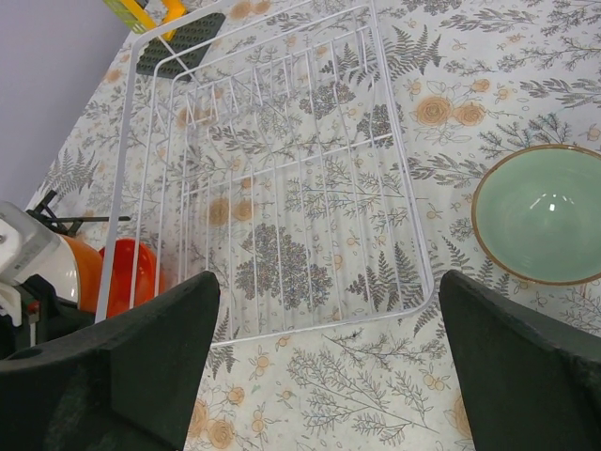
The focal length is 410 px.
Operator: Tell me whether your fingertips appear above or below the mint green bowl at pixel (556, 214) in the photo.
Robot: Below.
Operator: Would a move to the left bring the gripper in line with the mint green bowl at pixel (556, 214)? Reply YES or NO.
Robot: NO.
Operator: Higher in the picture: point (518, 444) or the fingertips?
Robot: The fingertips.
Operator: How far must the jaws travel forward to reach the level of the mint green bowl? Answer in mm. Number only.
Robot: 158
